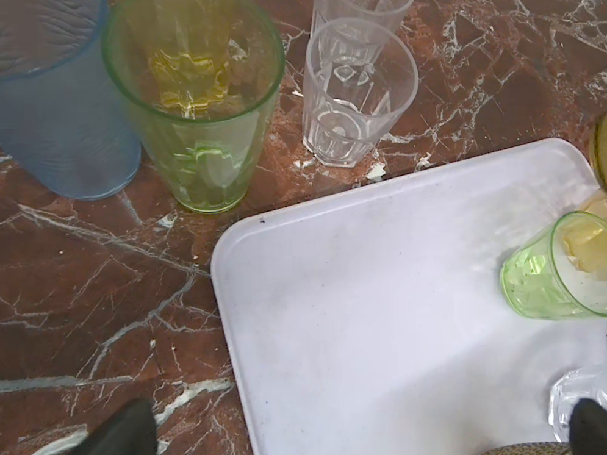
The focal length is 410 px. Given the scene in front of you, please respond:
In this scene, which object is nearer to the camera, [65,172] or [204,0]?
[204,0]

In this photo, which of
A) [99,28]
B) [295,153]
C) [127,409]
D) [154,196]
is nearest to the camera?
[127,409]

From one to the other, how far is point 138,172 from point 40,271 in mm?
85

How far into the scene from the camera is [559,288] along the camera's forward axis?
0.265 metres

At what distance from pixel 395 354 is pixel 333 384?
0.051 metres

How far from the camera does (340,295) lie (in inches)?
12.55

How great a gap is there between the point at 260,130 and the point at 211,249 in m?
0.119

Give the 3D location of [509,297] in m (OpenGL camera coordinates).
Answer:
(0.175, -0.055, -0.332)

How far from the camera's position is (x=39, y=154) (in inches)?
9.70

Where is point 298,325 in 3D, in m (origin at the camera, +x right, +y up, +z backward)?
(-0.001, -0.065, -0.307)

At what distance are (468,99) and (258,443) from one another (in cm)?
34.9

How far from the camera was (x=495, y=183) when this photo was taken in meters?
0.373

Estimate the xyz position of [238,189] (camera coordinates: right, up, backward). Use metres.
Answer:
(-0.043, 0.026, -0.296)

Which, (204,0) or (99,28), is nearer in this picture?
(99,28)

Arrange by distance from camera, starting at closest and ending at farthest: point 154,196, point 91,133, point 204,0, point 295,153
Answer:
point 204,0 → point 91,133 → point 154,196 → point 295,153

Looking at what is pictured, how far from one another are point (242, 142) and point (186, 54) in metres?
0.072

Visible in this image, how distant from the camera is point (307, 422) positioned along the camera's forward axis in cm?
28.9

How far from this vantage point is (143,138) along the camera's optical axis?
22.9 cm

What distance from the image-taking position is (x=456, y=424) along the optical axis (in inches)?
11.86

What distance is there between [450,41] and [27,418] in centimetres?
46.5

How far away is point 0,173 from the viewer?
0.315 metres

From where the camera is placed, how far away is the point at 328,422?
0.954 feet

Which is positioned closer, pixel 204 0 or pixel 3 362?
pixel 204 0
